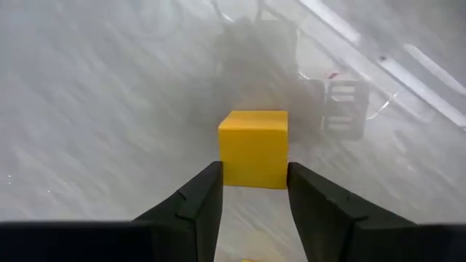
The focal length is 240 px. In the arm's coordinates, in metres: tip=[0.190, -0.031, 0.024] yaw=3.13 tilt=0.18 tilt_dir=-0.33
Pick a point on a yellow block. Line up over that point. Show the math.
Yellow block: pixel (253, 148)
Where the gripper would land: (256, 170)
Gap right in the image ≈ -0.001 m
Gap up in the image ≈ 0.012 m
Image right, in the arm's axes = (cos(yaw), sin(yaw)) = (cos(3.13), sin(3.13)) = (-1.000, 0.012)
Image up, in the arm's axes = (-sin(yaw), cos(yaw)) = (-0.012, -1.000)
Move = gap right × image right + gap up × image up = -0.001 × (-1.000, 0.012) + 0.012 × (-0.012, -1.000) = (0.001, -0.012) m
Goal = tip + move = (0.190, -0.031) + (0.001, -0.012) = (0.191, -0.043) m
Distance to move = √(0.001² + (-0.012)²) = 0.012 m
Lined up to begin with (within 0.02 m)? 0.012 < 0.02, so yes
